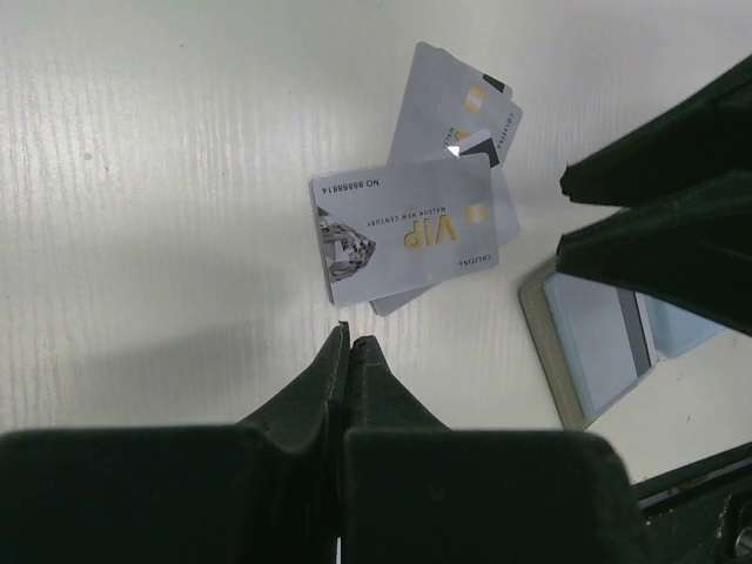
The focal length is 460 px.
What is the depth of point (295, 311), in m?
0.19
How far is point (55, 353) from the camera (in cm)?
15.3
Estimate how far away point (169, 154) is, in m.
0.16
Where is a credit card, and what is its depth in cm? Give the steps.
Position in the image: (408, 226)
Endpoints: (398, 163), (418, 286)
Size in the image = √((418 - 398)² + (286 - 163)²) = 125 px
Real size ≈ 5.4 cm
Distance from the camera = focal length × real size / size in the image = 460 × 5.4 / 125 = 19.9 cm
